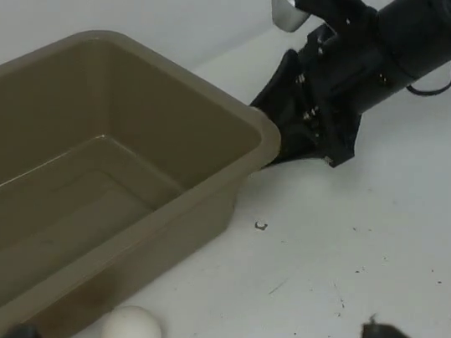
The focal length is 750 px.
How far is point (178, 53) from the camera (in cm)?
75.6
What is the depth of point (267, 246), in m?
0.589
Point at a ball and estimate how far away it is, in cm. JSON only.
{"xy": [130, 326], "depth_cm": 48.5}
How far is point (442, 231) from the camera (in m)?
0.603
